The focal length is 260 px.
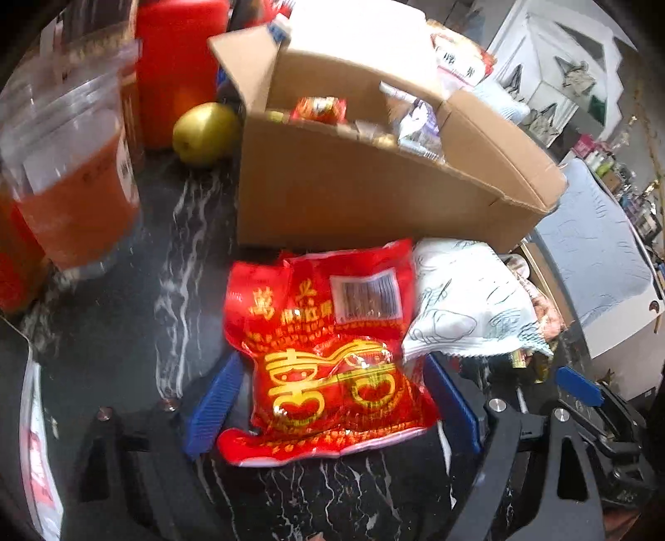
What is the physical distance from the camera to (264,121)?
0.284ft

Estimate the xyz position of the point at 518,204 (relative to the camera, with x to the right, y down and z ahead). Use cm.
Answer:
(12.4, -5.2, 13.1)

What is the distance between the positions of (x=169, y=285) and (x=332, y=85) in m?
0.29

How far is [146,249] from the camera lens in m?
0.13

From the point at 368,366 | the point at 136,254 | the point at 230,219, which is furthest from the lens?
the point at 230,219

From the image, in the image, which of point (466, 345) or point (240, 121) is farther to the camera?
point (240, 121)

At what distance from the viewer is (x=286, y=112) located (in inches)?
10.54

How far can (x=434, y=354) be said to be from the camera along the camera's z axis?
10.3 centimetres

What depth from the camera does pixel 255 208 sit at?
0.13 meters

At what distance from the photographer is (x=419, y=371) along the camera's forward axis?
0.346 feet

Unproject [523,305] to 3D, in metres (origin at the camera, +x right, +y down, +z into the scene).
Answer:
(0.098, 0.012, 0.103)

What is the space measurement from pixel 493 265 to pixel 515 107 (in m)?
0.67

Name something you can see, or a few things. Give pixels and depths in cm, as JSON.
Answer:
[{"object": "cardboard box", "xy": [374, 196], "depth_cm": 12.6}]

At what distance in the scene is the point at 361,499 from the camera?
0.10 m

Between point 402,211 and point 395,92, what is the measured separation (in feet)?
0.71

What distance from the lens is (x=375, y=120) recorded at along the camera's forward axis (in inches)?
11.81

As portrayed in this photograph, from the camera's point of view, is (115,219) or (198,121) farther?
(198,121)

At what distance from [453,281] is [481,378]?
0.09 meters
